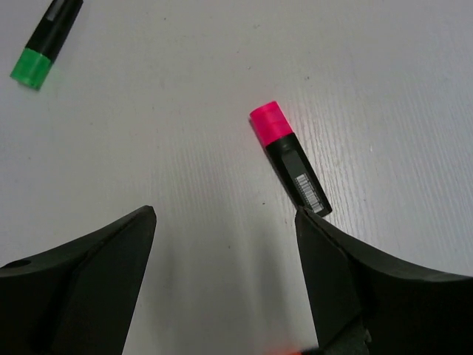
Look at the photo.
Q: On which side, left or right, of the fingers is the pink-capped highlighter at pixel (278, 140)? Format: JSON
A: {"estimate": "right"}
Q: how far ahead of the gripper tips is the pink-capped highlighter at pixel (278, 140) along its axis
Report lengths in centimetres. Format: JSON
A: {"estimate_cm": 9.6}
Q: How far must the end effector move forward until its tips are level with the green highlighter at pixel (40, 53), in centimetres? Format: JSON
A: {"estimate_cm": 18.6}
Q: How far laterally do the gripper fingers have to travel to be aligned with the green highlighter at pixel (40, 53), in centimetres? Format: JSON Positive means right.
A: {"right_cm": -18.4}
